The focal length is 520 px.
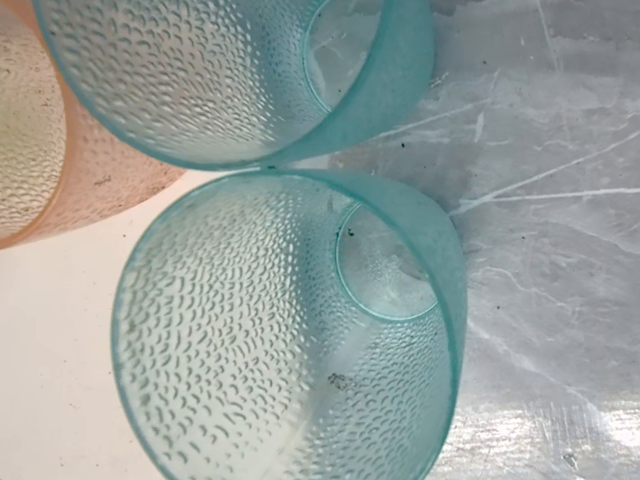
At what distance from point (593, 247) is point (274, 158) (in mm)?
145

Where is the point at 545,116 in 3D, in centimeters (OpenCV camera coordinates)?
(9.0, -4.7, 19.3)

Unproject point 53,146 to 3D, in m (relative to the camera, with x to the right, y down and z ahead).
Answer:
(-0.101, -0.035, 0.242)

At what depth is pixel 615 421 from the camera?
20.0 cm

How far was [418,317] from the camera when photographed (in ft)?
0.737

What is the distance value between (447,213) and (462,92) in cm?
4.8

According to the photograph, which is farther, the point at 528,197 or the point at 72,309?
the point at 72,309

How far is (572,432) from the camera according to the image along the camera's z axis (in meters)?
0.208

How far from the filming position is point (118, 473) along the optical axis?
0.291 m

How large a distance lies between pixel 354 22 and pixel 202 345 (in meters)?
0.135

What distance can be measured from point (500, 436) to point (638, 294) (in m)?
0.084

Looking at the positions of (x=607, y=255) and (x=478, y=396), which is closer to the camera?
(x=607, y=255)

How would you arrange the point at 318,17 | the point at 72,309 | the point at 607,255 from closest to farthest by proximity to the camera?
the point at 607,255 → the point at 318,17 → the point at 72,309

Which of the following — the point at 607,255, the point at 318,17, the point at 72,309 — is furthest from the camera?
the point at 72,309

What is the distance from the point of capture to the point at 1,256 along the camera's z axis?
11.55 inches

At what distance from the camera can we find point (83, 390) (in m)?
0.290

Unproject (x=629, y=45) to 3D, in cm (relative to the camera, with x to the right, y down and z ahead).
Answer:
(12.0, -7.2, 17.7)

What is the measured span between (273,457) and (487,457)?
12.0 centimetres

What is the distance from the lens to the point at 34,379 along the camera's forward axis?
29.9cm

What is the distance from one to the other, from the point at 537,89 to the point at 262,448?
154 mm

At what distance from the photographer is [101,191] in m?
0.191

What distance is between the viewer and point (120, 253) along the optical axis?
27.0cm
